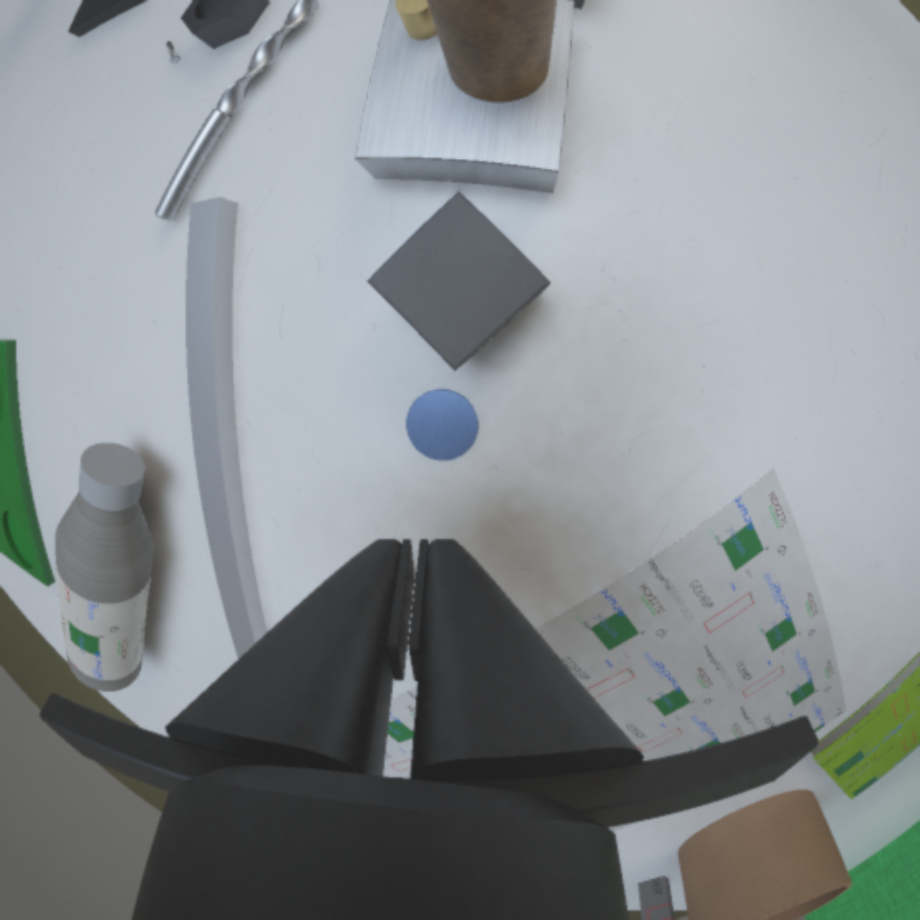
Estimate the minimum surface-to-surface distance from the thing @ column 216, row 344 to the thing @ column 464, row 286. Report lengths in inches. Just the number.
2.6
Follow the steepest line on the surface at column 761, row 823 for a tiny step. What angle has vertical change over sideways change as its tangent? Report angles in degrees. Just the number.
89
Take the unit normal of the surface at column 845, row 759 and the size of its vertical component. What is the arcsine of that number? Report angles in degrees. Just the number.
90
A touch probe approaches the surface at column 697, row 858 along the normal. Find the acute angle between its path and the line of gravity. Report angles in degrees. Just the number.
89
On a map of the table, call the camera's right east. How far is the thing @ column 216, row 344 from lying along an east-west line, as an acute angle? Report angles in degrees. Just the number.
87
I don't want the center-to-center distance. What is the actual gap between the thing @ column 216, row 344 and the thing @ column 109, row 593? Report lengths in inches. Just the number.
1.0
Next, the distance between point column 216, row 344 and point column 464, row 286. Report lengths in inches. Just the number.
3.8
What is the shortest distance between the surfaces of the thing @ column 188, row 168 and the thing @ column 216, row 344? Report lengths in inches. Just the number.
0.5
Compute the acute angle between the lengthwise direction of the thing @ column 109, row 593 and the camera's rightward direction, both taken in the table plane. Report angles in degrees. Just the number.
59
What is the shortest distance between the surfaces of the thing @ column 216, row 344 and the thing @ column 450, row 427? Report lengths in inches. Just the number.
2.8
